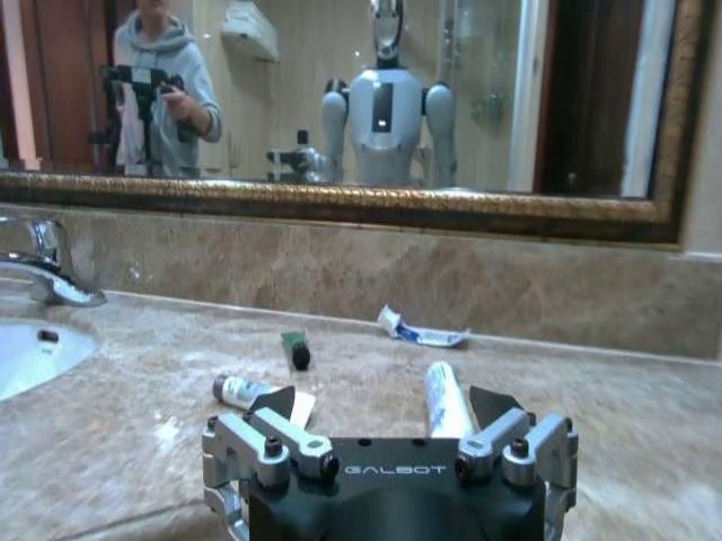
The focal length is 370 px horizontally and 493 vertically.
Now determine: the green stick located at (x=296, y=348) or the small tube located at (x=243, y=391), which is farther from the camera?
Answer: the green stick
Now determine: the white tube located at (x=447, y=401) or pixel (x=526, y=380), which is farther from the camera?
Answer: pixel (x=526, y=380)
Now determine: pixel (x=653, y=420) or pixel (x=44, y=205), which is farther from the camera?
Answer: pixel (x=44, y=205)
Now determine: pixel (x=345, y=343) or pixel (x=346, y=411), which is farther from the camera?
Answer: pixel (x=345, y=343)
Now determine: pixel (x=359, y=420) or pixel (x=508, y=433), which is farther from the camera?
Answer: pixel (x=359, y=420)
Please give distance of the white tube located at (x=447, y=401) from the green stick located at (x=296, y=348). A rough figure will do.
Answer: 22 cm
